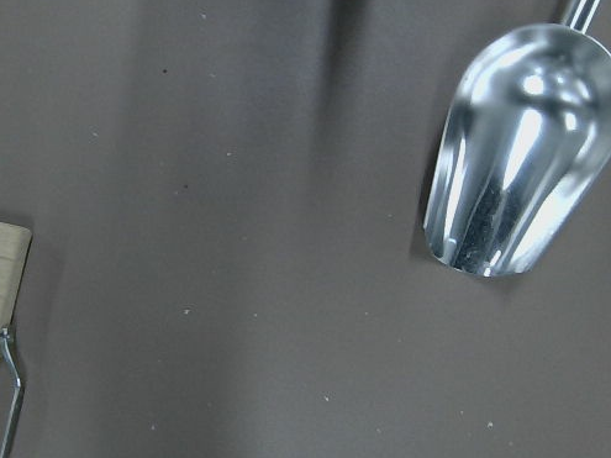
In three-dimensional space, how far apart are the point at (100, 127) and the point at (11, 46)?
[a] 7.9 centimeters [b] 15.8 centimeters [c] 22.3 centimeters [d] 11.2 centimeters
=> [a]
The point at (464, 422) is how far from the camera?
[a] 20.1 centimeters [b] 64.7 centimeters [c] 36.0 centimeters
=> [c]
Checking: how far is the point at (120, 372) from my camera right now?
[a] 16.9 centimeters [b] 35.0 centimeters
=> [b]
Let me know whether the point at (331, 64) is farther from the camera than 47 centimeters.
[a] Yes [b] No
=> [b]
